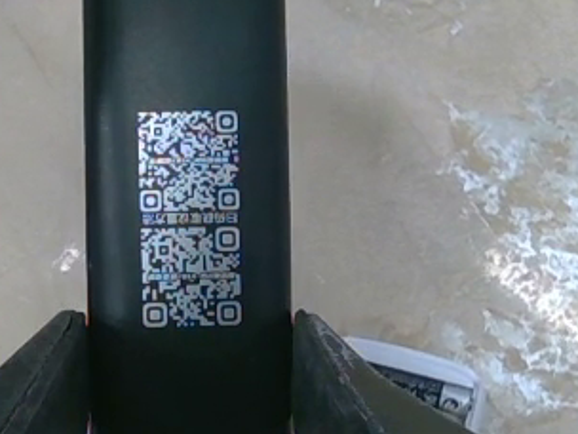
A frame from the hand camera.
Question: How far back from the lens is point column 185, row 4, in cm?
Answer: Approximately 13.9 centimeters.

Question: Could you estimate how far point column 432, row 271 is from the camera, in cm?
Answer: About 26.5 centimeters.

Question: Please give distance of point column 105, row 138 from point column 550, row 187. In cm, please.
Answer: My estimate is 17.5 centimeters.

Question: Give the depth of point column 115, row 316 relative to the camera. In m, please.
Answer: I'd say 0.134 meters.

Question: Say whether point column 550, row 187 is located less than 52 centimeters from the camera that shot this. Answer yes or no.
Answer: yes

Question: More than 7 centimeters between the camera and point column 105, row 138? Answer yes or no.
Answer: yes

